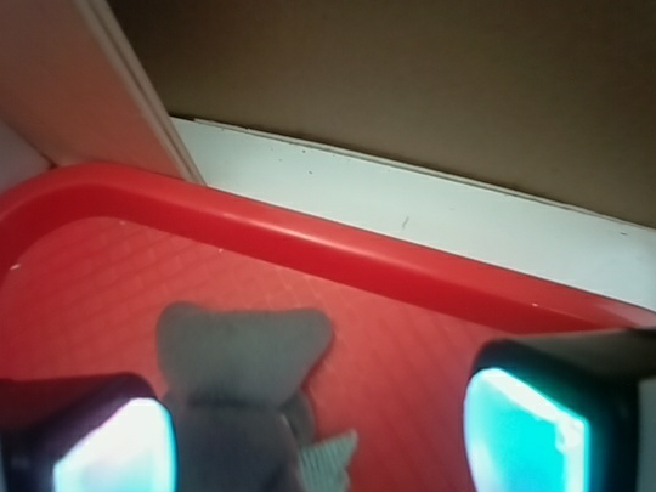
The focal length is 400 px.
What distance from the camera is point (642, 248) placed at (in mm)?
159

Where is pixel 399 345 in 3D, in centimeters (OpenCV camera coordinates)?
(2.6, 3.6, 14.7)

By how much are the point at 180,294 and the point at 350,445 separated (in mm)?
84

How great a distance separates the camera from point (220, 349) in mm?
141

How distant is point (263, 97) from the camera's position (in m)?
0.16

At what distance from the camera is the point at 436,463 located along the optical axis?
0.13 meters

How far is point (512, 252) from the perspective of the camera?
0.16 metres

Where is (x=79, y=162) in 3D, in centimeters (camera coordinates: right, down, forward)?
(-10.7, -3.6, 16.7)

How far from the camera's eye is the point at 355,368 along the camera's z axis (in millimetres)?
145

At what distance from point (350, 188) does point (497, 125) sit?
0.202ft

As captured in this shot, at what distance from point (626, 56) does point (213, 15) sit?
124 millimetres

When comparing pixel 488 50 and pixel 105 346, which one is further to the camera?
pixel 105 346

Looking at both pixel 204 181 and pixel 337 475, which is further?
pixel 204 181

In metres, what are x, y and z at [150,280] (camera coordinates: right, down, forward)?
(-0.071, 0.014, 0.158)

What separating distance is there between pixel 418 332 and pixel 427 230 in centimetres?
4.1

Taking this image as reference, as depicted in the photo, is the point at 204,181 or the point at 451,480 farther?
the point at 204,181

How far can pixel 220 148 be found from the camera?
17.7 centimetres

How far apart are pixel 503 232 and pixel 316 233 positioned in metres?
0.08

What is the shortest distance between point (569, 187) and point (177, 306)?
0.16 metres

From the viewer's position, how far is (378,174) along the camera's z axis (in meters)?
0.17

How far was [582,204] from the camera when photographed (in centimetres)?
16.0
